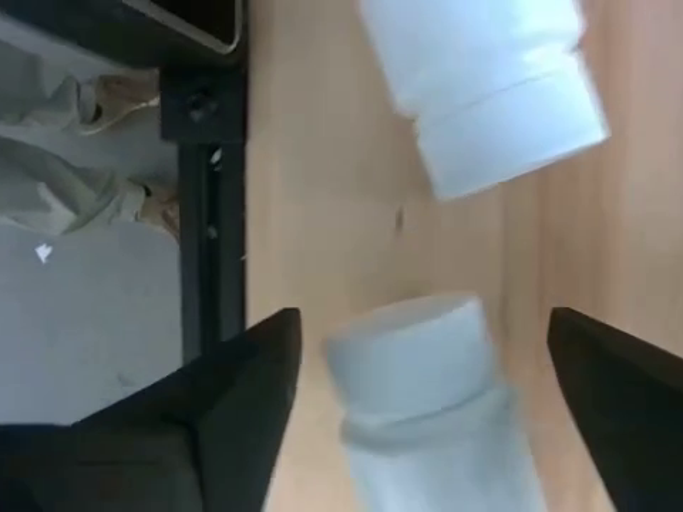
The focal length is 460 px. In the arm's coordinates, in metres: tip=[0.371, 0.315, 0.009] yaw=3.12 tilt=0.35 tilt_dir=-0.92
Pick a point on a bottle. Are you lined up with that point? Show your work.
Bottle: pixel (434, 440)
Going straight down, the gripper lands at: (437, 332)
Offset right in the picture ~ 0.001 m
Offset up in the picture ~ -0.024 m
Picture right, in the arm's axes = (cos(yaw), sin(yaw)) = (cos(3.12), sin(3.12)) = (-1.000, 0.022)
Picture up, in the arm's axes = (-sin(yaw), cos(yaw)) = (-0.022, -1.000)
Move = offset right * picture right + offset up * picture up = 0.001 * (-1.000, 0.022) + (-0.024) * (-0.022, -1.000) = (0.000, 0.024) m
New position = tip + move = (0.371, 0.315) + (0.000, 0.024) = (0.371, 0.339) m
Length of the move = sqrt(0.000**2 + 0.024**2) = 0.024 m
Lined up (within 0.02 m)? 0.024 >= 0.02, so no
